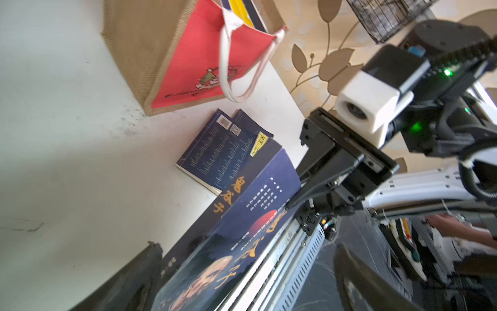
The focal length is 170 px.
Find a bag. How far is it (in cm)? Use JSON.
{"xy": [169, 40], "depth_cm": 24.9}
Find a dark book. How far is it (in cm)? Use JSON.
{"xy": [214, 157], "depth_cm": 39.0}
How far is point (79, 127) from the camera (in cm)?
28.9
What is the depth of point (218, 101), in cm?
48.5
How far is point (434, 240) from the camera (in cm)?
95.3
